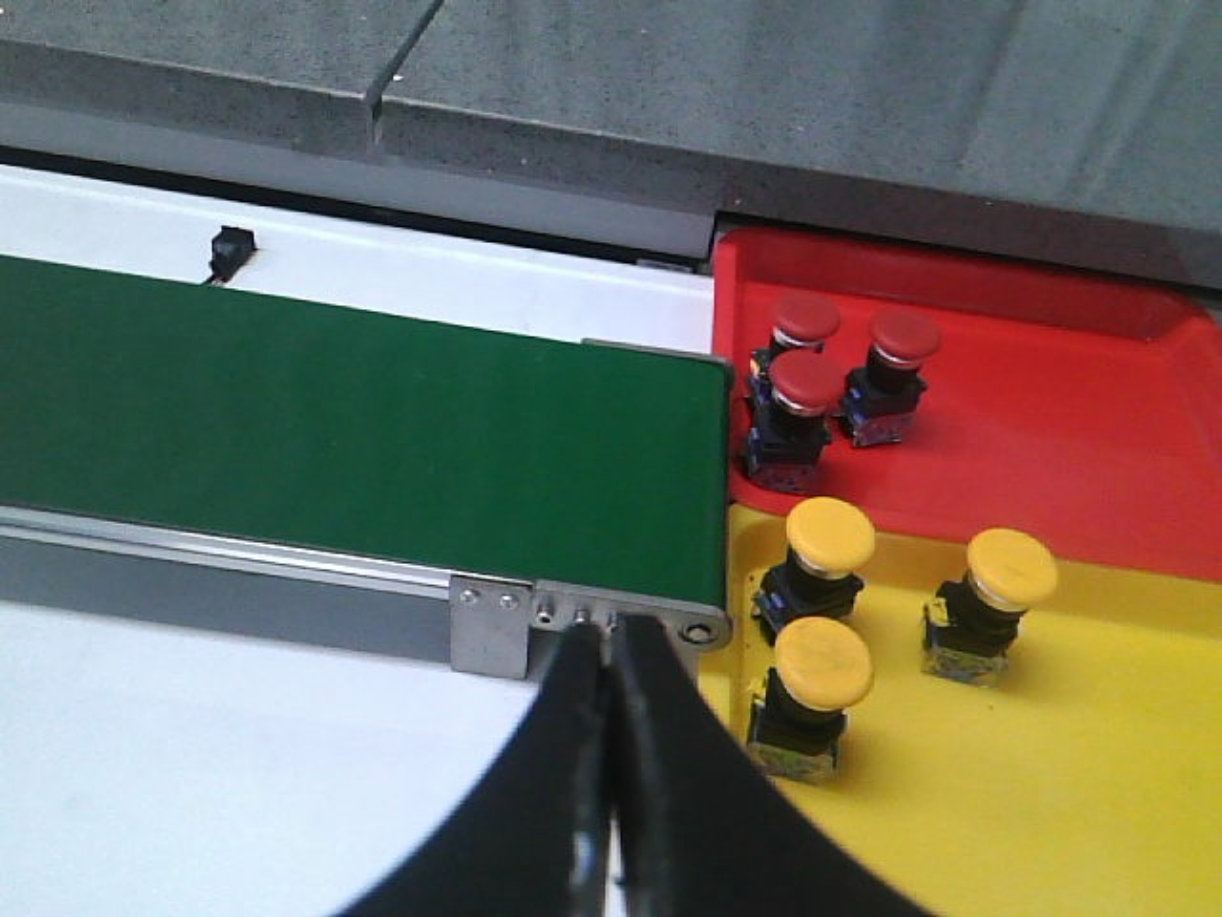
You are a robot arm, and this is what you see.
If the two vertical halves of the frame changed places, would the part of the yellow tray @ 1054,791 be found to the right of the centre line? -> no
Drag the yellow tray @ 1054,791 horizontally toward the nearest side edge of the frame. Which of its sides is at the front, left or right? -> right
